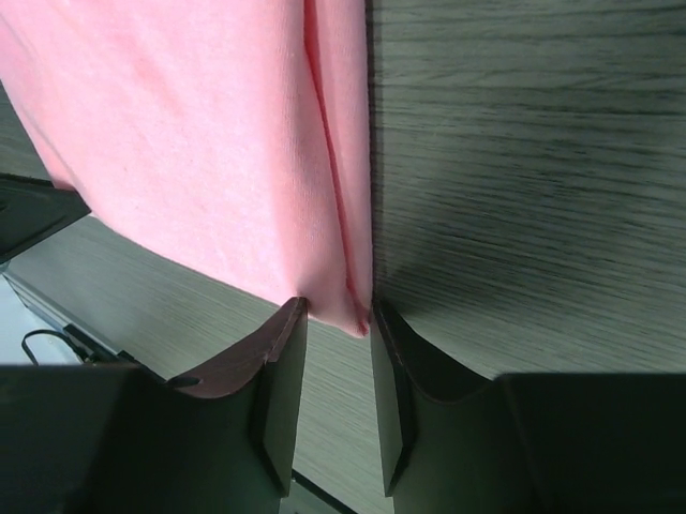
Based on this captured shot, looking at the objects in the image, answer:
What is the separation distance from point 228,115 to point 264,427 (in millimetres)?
91

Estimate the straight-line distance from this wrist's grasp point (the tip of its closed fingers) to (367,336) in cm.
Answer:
2.3

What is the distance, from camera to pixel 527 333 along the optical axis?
11.7 centimetres

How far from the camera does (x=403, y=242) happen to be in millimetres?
126

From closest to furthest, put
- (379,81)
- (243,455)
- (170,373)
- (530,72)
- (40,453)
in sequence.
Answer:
1. (40,453)
2. (243,455)
3. (530,72)
4. (379,81)
5. (170,373)

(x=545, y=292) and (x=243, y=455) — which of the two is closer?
(x=243, y=455)

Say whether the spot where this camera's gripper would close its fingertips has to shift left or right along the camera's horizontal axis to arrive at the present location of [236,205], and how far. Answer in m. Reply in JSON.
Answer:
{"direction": "left", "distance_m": 0.035}

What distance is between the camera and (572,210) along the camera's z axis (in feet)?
0.30

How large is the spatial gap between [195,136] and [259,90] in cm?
4.0

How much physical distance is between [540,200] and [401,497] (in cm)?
7.1

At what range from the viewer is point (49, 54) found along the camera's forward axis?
16.7 centimetres

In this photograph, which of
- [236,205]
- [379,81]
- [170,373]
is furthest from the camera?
[170,373]

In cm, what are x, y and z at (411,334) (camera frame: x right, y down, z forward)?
(1.7, 2.0, 10.6)

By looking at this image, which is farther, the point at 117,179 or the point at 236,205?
the point at 117,179

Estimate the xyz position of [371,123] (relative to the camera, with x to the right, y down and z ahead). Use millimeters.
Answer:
(7, -35, 110)

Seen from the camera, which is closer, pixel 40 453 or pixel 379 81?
pixel 40 453

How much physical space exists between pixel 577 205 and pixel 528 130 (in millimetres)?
20

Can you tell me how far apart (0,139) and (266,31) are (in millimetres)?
307

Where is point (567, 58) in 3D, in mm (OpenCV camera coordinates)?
(42, -37, 78)

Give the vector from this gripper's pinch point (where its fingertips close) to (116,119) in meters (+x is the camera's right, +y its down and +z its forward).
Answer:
(-0.087, -0.072, 0.014)

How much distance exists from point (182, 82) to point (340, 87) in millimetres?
57

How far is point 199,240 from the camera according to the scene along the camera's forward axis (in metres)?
0.17

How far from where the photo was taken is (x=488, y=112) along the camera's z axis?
0.300 feet

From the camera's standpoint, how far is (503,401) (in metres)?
0.04

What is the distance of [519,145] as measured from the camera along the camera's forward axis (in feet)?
0.30

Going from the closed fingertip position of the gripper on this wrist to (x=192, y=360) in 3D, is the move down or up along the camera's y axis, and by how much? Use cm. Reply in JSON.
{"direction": "down", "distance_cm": 6.0}

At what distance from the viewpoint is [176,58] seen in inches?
4.90
